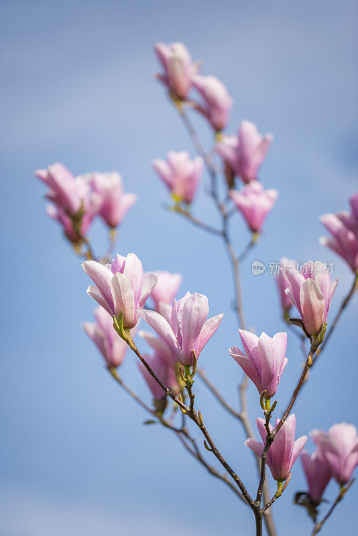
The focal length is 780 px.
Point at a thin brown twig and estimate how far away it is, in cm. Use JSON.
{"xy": [177, 434], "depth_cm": 120.7}
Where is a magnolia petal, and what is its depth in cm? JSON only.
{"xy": [124, 299], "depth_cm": 89.6}
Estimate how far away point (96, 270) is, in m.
0.895
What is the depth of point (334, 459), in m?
1.147
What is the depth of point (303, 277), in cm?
91.9
